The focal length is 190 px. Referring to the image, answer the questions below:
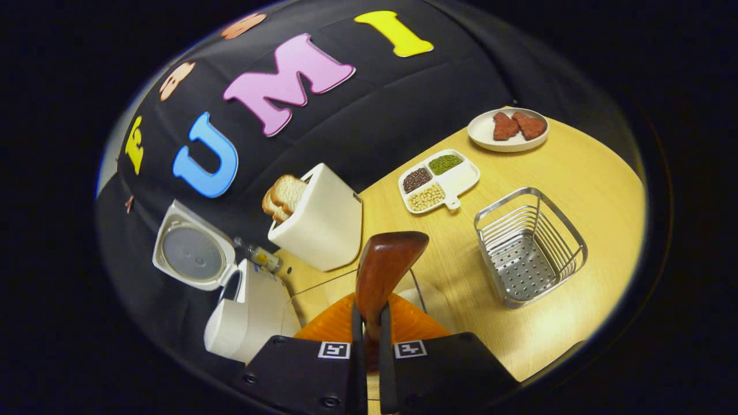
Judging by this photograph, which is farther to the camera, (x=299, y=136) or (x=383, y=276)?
(x=299, y=136)

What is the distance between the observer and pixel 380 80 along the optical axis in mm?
414

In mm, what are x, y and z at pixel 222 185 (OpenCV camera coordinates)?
(-562, -111, 540)

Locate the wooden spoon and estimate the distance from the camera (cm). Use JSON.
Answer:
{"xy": [383, 271], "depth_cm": 9.1}

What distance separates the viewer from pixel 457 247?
0.778ft

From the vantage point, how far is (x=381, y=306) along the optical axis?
10.2 cm

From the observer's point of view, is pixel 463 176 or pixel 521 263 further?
pixel 463 176

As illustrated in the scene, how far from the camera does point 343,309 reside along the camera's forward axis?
0.108m

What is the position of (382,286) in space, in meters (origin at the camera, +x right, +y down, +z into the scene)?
(0.007, 0.047, 0.095)

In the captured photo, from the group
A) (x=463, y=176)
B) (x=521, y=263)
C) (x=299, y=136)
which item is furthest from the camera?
(x=299, y=136)

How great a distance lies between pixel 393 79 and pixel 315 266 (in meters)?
0.607

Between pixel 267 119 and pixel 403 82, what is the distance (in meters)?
0.438

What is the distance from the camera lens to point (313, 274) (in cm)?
41.8

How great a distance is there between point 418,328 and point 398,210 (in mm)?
317

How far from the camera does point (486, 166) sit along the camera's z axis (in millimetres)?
293

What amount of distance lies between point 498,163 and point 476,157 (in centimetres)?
6.0

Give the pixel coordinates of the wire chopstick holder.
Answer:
(527, 248)

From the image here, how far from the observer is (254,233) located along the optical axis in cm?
69.6

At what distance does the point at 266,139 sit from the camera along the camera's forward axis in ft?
1.613
